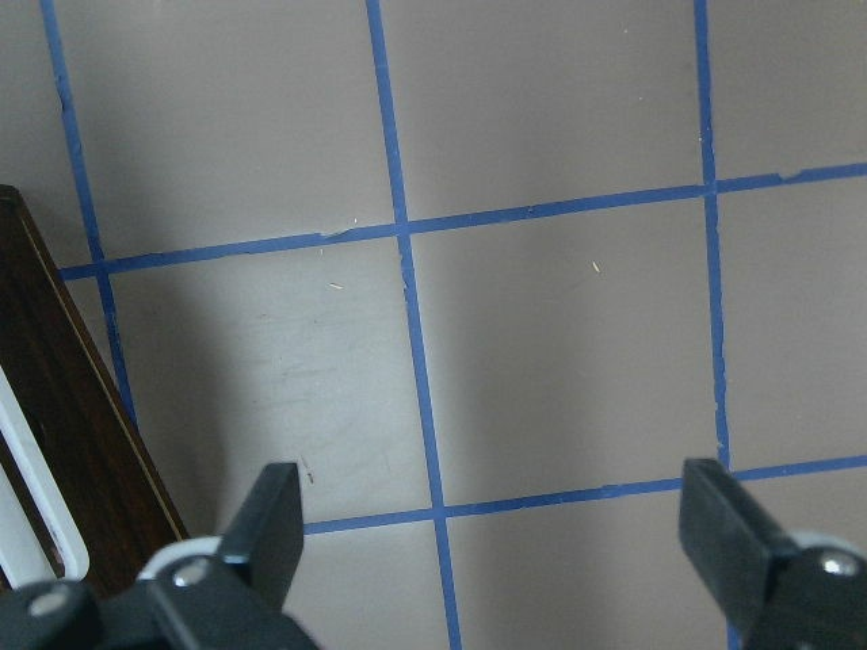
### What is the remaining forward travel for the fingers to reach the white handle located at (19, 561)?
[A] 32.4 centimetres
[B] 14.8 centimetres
[B]

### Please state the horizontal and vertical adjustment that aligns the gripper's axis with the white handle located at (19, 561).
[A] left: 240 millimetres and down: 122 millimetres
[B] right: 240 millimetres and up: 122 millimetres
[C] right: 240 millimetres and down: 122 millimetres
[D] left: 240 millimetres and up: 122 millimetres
[A]

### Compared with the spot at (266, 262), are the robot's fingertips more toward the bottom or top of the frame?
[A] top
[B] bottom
[B]

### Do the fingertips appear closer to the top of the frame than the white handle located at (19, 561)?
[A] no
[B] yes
[B]

